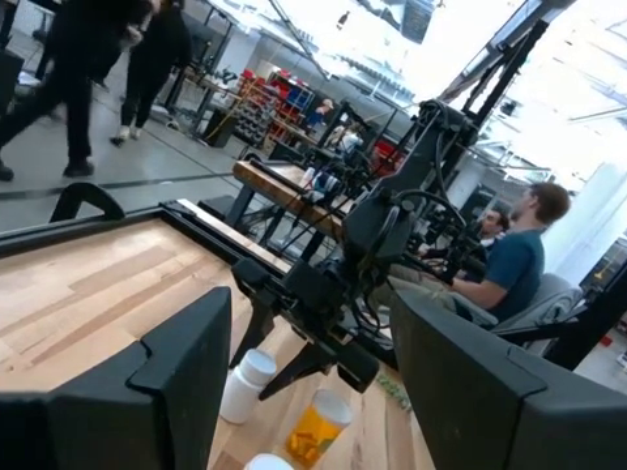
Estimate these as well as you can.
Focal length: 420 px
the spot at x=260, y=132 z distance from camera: 5.07 m
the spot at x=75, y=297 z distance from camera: 0.47 m
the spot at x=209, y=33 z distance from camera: 5.14 m
